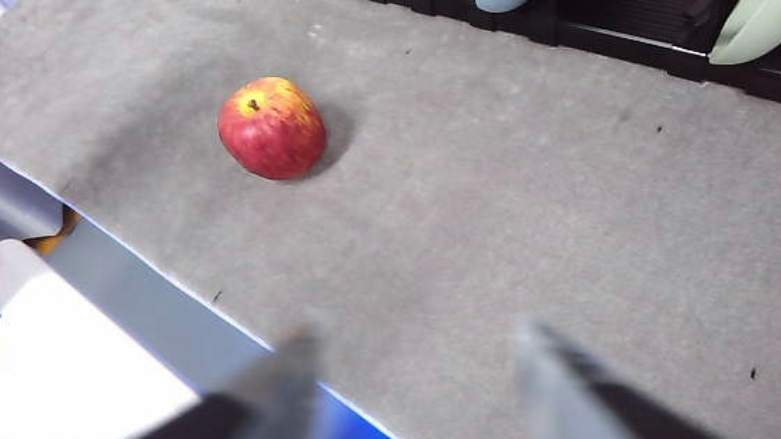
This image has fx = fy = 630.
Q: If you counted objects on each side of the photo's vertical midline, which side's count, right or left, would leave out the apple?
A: Right.
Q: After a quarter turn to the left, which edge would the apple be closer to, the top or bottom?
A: Bottom.
